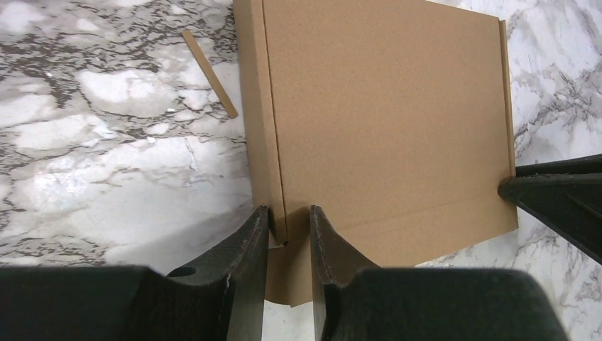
Suppose a grasp at the current spot misses the thin brown strip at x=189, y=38. Seen from the camera, which side of the thin brown strip did the empty grasp land on, left or right? right
Would the thin brown strip be right of centre in a horizontally flipped copy of this image? yes
